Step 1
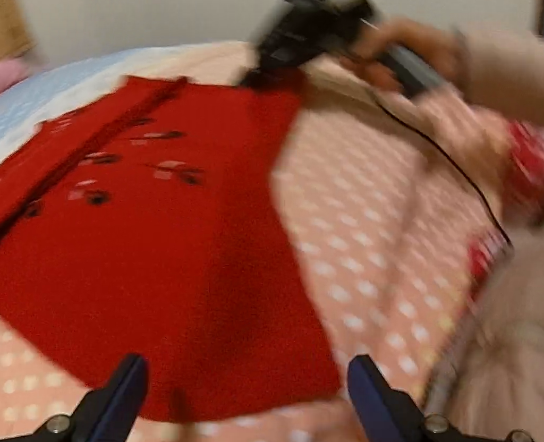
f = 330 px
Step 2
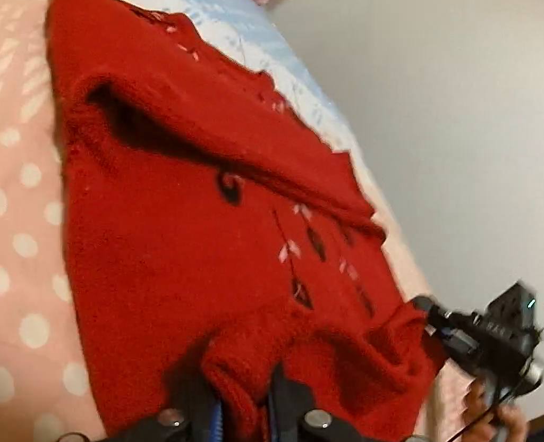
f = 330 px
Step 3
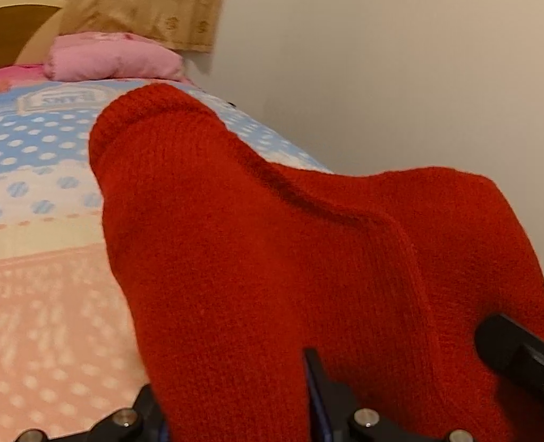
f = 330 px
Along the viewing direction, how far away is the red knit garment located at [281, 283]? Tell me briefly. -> Depth: 10 cm.
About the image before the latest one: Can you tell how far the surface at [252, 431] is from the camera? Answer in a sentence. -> That's 8 cm.
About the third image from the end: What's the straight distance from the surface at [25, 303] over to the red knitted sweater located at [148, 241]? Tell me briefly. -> Estimated: 10 cm.
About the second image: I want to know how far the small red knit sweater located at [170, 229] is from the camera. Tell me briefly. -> 13 cm from the camera.
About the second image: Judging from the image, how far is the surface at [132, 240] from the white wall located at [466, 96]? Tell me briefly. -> 184 cm or so.
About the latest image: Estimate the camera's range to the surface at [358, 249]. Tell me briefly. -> Close to 12 cm.
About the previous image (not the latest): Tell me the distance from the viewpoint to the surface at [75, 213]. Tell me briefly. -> Looks like 10 cm.
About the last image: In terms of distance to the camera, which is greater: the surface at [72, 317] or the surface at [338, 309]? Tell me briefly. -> Farther: the surface at [72, 317]
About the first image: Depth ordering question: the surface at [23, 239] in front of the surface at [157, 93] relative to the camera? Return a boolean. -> true
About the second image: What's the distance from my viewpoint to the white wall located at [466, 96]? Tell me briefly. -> Looks like 142 cm.
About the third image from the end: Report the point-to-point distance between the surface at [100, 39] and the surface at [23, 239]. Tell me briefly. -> About 221 cm.
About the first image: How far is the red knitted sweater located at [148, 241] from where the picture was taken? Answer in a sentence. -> The camera is 20 cm from the red knitted sweater located at [148, 241].
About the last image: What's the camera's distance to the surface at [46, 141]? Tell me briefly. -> Roughly 51 cm from the viewpoint.
